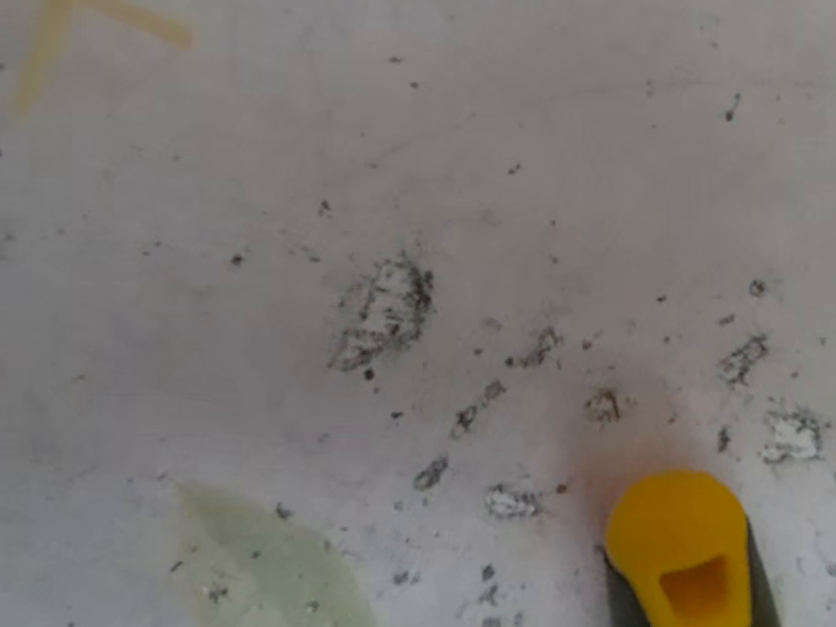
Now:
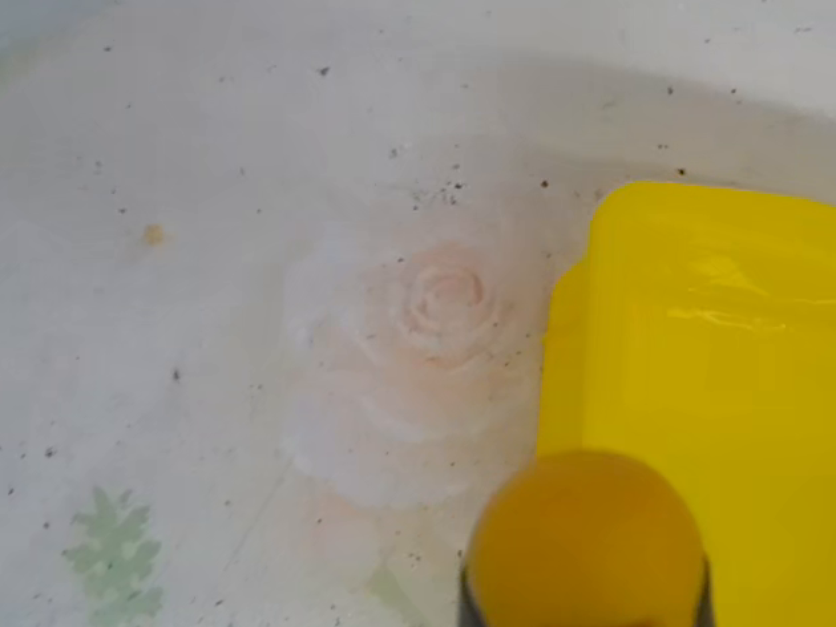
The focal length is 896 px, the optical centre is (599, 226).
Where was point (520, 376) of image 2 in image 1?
out of view
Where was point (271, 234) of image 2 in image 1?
out of view
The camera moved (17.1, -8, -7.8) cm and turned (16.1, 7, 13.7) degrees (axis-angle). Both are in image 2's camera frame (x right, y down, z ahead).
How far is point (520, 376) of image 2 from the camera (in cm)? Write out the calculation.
Same point in image 1: out of view, so can't triangulate
Estimated depth ~ 28.6 cm
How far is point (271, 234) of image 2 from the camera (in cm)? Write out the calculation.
Same point in image 1: out of view, so can't triangulate
Estimated depth ~ 27.3 cm
